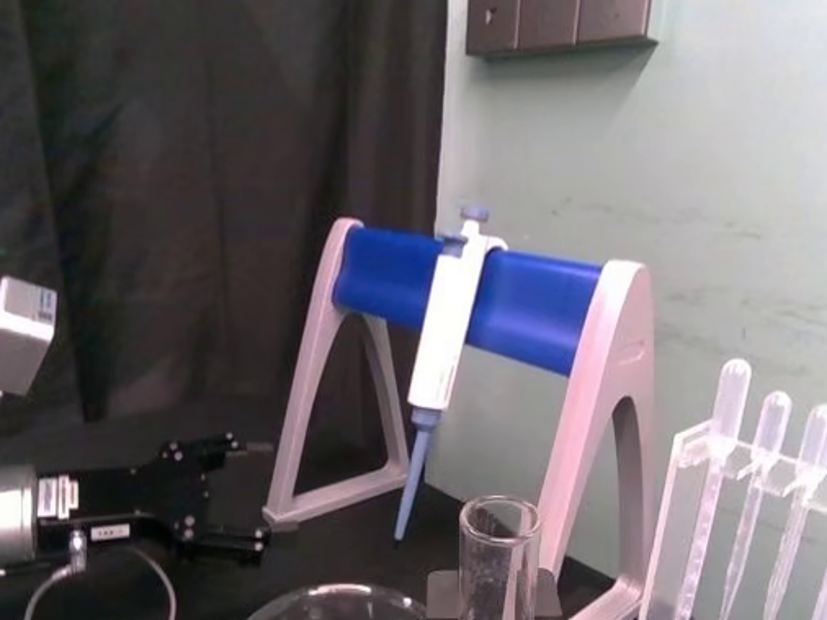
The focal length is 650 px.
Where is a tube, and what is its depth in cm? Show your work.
Location: (499, 525)
Edges: (459, 609), (532, 609)
Apparent span = 532 − 459 = 73 px
Physical span ≈ 1.6 cm
Distance from the camera = focal length × physical span ÷ apparent span = 650 × 1.6 ÷ 73 = 14.2 cm
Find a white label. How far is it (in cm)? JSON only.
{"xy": [110, 530], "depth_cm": 38.3}
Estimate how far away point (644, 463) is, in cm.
43.9
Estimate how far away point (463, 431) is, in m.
1.06
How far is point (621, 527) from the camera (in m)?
0.48
